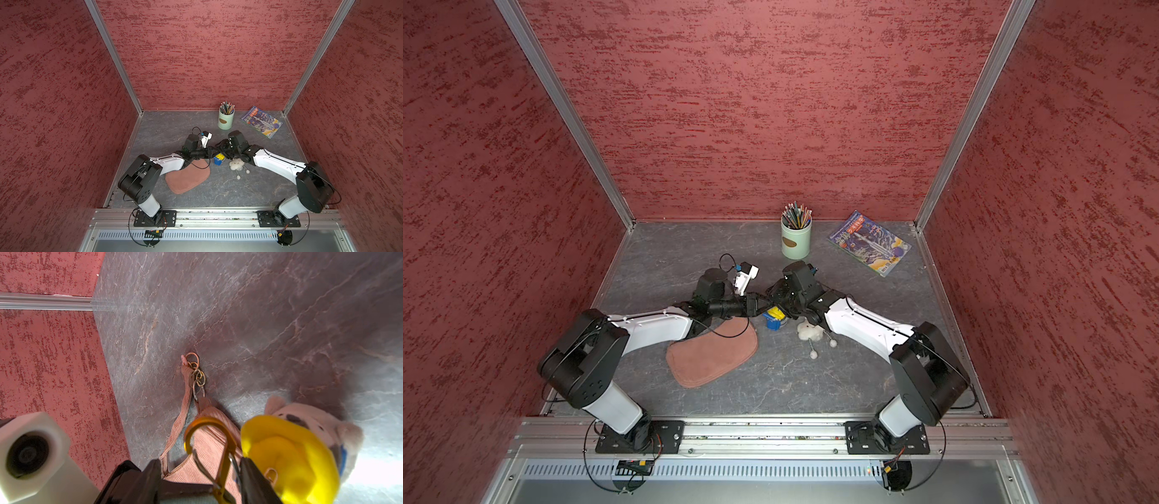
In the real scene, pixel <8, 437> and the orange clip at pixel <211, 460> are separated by 22.4 cm, point to point.
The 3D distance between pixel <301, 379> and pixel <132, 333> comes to 36.7 cm.
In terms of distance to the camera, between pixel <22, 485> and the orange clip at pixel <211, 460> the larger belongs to the orange clip at pixel <211, 460>.
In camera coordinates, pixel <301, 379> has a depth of 16.9 cm.
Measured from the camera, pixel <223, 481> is 10.6 cm away.
